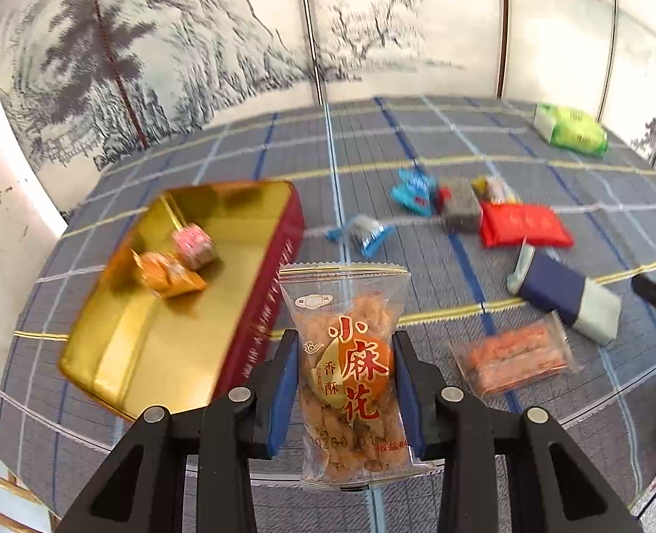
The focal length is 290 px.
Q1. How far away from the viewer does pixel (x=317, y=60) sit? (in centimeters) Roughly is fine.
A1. 59 cm

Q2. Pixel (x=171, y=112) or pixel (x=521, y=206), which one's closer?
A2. pixel (x=521, y=206)

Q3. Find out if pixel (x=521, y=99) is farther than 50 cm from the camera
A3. yes

